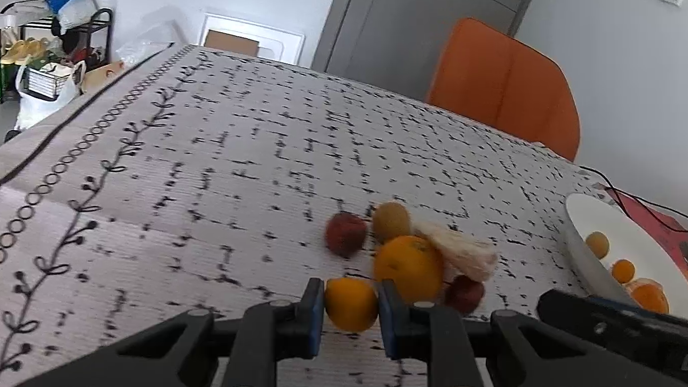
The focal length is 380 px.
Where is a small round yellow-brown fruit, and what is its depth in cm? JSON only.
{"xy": [352, 304], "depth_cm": 12.8}
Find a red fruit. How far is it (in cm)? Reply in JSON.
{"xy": [347, 232], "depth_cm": 21.1}
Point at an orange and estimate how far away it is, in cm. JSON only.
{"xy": [408, 261], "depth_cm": 18.8}
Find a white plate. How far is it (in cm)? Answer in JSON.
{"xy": [587, 213], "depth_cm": 34.7}
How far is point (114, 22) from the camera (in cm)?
136.5
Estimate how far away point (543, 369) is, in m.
0.063
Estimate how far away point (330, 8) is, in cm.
149.0
